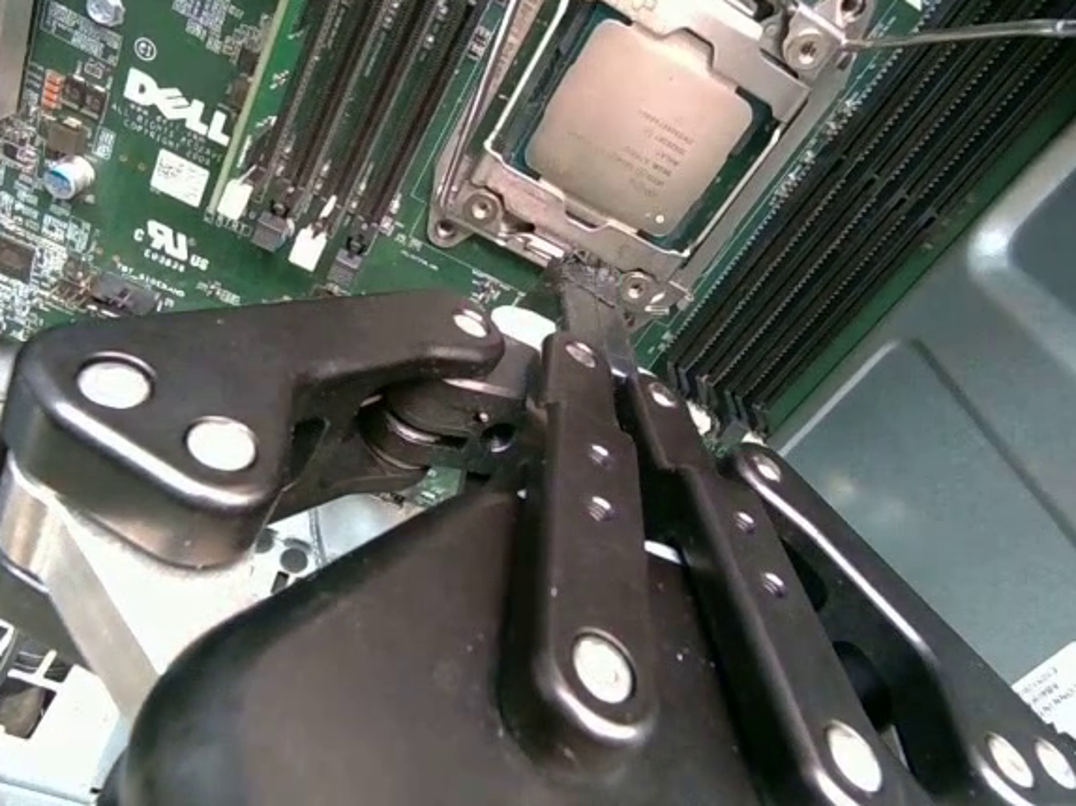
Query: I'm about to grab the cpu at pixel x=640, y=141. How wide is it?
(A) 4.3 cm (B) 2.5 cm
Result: (A)
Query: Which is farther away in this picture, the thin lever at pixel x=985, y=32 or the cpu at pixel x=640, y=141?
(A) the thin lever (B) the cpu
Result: (B)
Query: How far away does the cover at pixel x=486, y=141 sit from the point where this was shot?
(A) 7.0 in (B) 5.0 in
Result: (A)
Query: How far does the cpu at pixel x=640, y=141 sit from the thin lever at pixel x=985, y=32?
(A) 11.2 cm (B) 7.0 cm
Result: (B)
